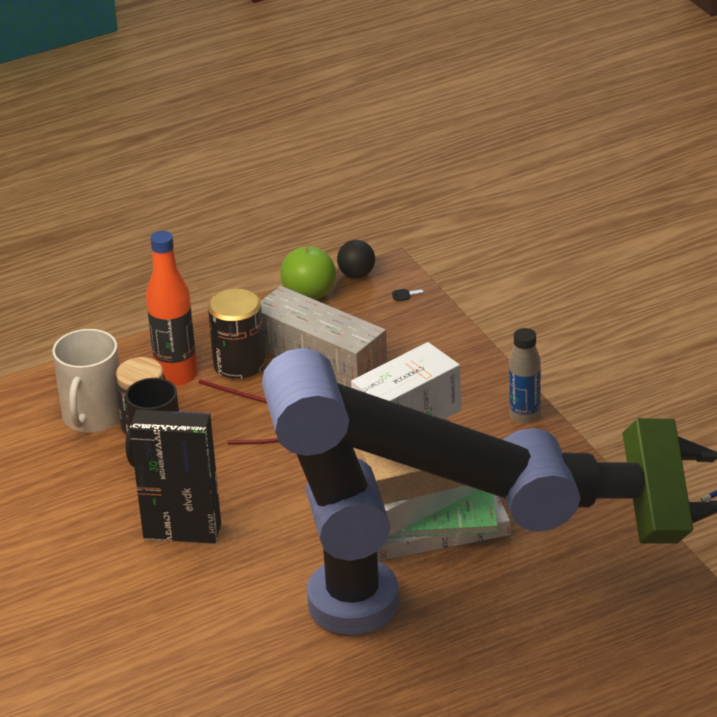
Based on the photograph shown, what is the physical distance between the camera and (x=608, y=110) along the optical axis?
5.29 meters

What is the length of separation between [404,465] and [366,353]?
337 millimetres

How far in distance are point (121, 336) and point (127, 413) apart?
1.39 metres

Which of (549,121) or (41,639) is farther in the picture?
(549,121)

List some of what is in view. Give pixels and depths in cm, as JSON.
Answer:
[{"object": "can", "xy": [236, 334], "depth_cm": 340.3}, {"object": "bottle", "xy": [525, 378], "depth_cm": 330.3}]

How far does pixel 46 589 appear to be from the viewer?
10.245 feet

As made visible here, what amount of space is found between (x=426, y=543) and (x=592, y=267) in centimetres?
177.7

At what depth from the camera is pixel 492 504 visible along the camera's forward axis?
3.17 metres

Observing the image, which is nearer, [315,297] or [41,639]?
[41,639]

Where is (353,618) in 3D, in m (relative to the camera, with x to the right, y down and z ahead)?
(-0.006, 0.317, 3.011)

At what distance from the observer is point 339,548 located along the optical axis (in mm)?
2953

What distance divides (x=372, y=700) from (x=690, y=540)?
4.429 ft

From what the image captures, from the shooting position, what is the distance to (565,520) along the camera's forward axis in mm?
2981

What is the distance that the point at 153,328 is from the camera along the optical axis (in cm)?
340.3

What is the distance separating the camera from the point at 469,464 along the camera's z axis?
292.5 cm

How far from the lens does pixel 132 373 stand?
331.7 centimetres

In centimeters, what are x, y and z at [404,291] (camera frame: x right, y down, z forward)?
(6.8, -9.8, 360.5)

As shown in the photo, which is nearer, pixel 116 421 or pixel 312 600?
pixel 312 600
